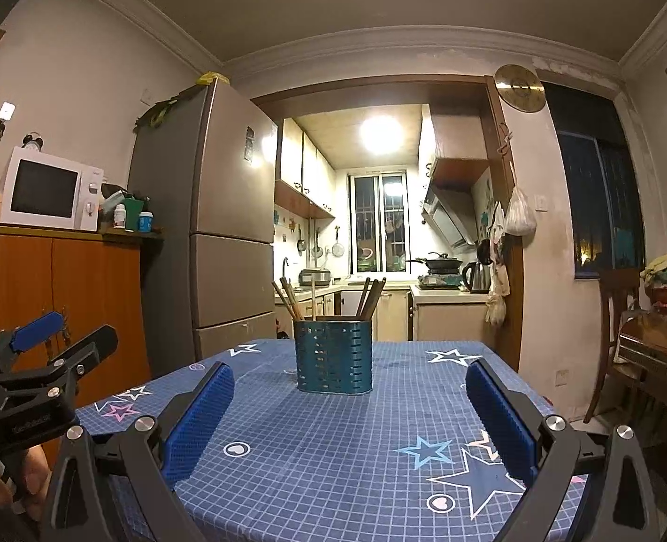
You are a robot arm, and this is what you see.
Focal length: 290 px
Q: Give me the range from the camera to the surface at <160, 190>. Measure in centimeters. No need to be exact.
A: 107
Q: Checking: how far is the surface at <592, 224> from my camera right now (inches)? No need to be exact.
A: 48
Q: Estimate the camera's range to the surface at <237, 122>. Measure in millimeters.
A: 1137
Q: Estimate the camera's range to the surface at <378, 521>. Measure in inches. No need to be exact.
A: 7
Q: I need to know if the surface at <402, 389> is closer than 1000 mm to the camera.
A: Yes
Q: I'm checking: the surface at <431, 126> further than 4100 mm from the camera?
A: No
